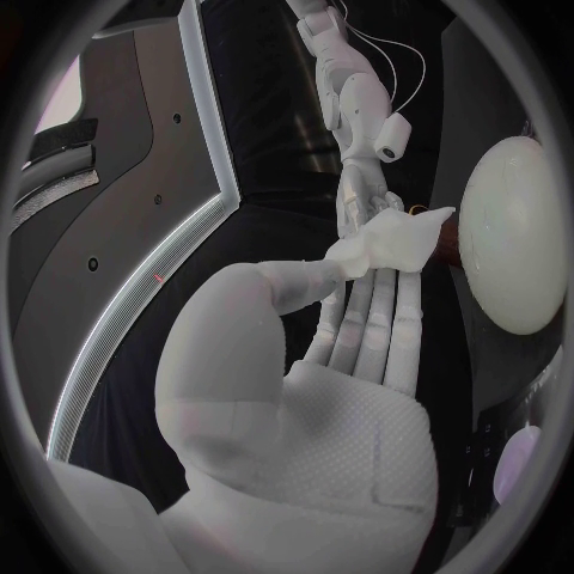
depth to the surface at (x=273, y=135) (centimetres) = 107
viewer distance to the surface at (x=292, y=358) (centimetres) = 64
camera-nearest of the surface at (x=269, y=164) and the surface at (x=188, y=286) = surface at (x=188, y=286)
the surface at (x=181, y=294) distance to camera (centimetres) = 102
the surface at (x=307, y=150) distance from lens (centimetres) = 103
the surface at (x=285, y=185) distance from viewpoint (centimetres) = 129
